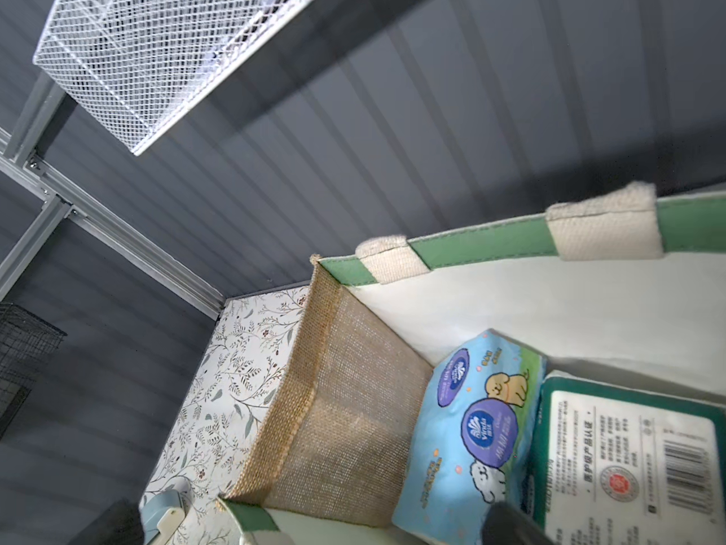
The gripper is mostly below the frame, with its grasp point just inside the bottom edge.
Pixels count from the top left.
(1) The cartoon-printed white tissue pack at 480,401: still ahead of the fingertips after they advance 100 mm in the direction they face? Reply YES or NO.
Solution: YES.
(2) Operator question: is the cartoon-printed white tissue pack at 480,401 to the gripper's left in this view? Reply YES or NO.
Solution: NO.
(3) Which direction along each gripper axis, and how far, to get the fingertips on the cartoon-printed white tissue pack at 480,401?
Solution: Right 107 mm, then down 75 mm, then forward 136 mm.
